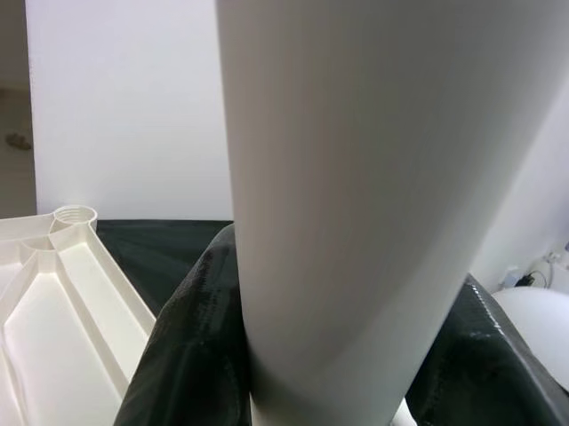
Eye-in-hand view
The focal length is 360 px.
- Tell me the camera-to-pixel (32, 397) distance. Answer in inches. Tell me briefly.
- The depth of pixel (32, 397) is 13 in.
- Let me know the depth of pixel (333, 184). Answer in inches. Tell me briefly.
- Along the camera's viewing axis, pixel (333, 184) is 2 in out.
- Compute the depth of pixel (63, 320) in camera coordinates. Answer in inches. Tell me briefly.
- The range from the camera to pixel (63, 320) is 16 in.
